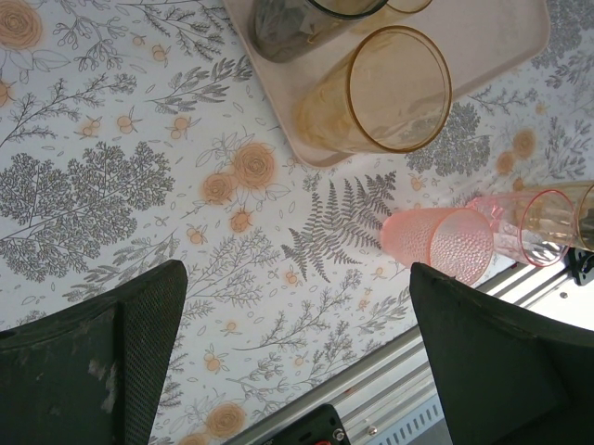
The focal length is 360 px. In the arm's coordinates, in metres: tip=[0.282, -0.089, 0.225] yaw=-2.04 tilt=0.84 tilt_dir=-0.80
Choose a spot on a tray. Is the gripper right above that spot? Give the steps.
Tray: at (485, 37)
Where the gripper would land: (224, 223)
Gap right in the picture: about 0.315 m
Gap up in the picture: about 0.214 m
Picture right, in the arm's axes = (cos(yaw), sin(yaw)) = (cos(-2.04), sin(-2.04)) = (-0.452, -0.892)
Picture up, in the arm's axes = (-sin(yaw), cos(yaw)) = (0.892, -0.452)
Move = gap right * picture right + gap up * picture up = 0.315 * (-0.452, -0.892) + 0.214 * (0.892, -0.452) = (0.049, -0.378) m
New position = tip + move = (0.282, -0.089) + (0.049, -0.378) = (0.331, -0.467) m
Length of the move = sqrt(0.049^2 + (-0.378)^2) = 0.381 m
Lined up (within 0.02 m)? 0.381 >= 0.02, so no
